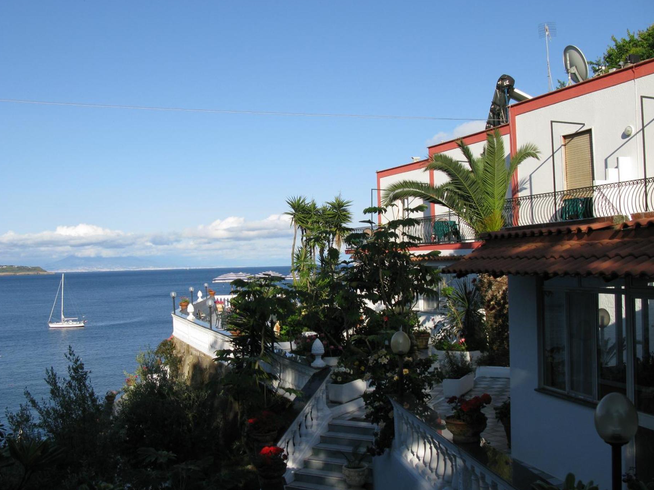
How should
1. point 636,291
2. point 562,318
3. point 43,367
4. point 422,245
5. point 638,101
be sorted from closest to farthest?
1. point 636,291
2. point 562,318
3. point 638,101
4. point 422,245
5. point 43,367

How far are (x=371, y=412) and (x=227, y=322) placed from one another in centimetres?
726

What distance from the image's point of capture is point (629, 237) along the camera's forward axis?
633 centimetres

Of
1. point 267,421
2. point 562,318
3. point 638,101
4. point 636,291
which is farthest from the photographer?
point 638,101

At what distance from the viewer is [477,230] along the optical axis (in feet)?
62.8

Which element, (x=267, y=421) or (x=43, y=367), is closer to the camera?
(x=267, y=421)

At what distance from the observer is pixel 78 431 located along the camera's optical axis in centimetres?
916

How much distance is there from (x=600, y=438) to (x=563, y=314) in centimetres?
166

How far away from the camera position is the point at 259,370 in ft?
44.1

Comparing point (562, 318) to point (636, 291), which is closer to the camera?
point (636, 291)

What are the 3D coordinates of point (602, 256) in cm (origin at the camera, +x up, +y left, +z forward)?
(-12, -297, 609)

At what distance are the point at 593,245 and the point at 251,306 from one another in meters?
8.63

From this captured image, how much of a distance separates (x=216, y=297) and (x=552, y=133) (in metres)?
25.2

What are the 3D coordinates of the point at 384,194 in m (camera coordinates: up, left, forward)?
(2.27, -2.58, 25.33)

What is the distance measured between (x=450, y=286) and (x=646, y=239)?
46.7 feet

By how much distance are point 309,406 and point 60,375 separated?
28.9 meters

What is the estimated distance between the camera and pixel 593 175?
54.6 ft

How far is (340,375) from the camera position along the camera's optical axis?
43.3ft

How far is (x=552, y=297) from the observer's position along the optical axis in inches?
308

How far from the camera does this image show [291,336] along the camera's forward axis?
65.6ft

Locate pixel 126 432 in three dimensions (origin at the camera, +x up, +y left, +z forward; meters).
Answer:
(-4.15, 4.42, 12.28)

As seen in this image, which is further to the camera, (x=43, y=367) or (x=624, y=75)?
(x=43, y=367)

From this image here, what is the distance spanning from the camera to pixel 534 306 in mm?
8083
